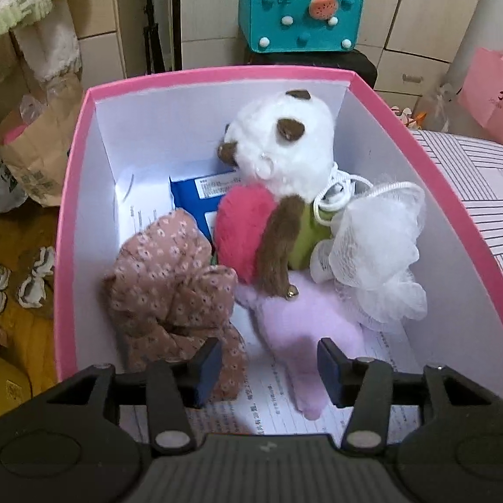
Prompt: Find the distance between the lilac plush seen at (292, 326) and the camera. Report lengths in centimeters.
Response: 19.3 centimeters

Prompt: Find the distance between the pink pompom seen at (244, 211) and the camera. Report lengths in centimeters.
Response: 19.1 centimeters

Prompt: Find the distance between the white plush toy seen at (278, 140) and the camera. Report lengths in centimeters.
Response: 17.9 centimeters

